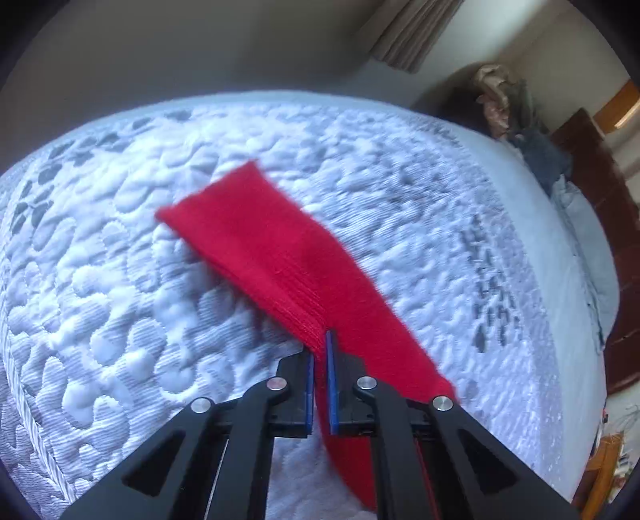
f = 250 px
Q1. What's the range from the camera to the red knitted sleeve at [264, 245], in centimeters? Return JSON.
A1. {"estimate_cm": 12.9}

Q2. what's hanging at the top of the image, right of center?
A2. It's the bottom part of a pleated beige-grey curtain.

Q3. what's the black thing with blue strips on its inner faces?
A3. a two-finger gripper

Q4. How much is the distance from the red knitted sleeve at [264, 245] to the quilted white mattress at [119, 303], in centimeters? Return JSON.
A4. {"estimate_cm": 8.8}

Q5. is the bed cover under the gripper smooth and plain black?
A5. No, it's a whitish quilted cover with a raised pattern.

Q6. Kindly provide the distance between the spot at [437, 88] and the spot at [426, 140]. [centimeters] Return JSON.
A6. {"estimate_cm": 118.7}

